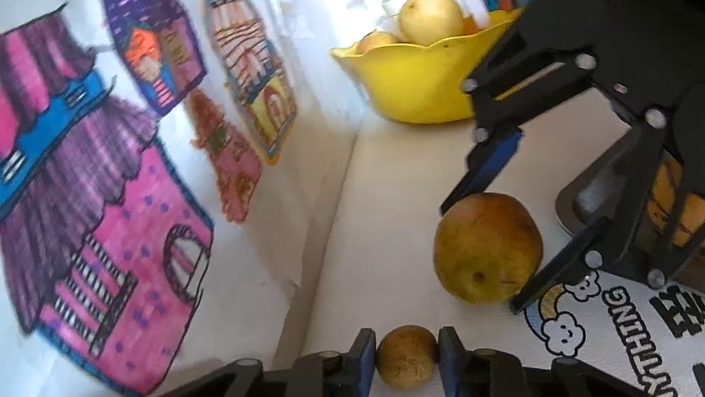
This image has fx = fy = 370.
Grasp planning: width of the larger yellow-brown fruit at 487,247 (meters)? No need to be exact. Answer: 0.05 m
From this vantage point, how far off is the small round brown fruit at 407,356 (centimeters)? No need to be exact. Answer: I'd estimate 14 cm.
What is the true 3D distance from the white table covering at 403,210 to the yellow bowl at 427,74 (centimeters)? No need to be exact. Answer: Estimated: 14 cm.
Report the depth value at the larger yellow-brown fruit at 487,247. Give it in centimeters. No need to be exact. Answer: Maybe 15 cm.
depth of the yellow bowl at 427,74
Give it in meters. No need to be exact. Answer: Approximately 0.31 m.
